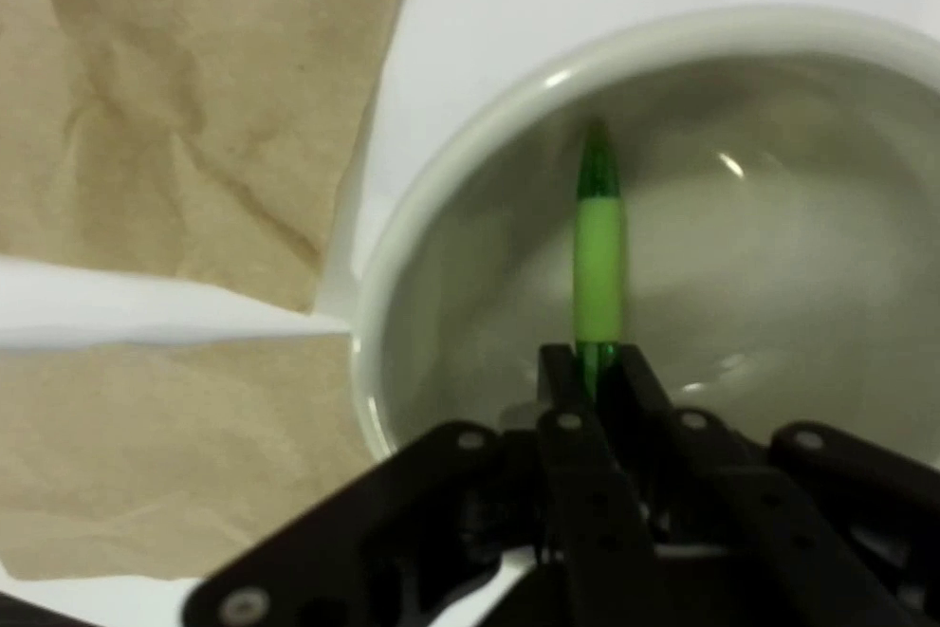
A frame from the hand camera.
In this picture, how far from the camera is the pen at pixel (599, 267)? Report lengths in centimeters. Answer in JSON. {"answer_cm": 15.8}
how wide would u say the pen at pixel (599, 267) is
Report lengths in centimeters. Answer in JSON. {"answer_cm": 1.2}
